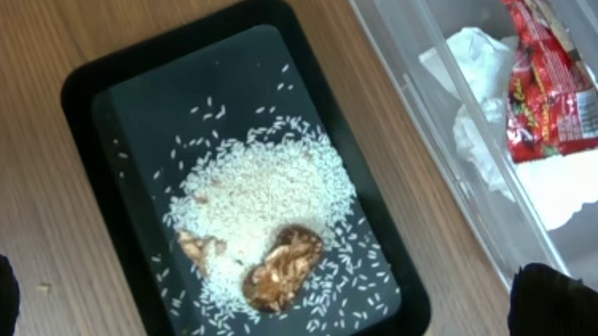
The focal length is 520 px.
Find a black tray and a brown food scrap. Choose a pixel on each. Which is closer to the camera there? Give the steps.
Black tray: at (220, 59), depth ≈ 42.3 cm
Brown food scrap: at (273, 282), depth ≈ 38.0 cm
Comparison: 38.0 < 42.3
Closer: brown food scrap
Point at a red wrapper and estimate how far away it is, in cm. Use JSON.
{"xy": [557, 118], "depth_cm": 35.9}
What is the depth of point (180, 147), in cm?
40.8
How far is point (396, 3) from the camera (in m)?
0.391
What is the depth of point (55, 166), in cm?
40.5
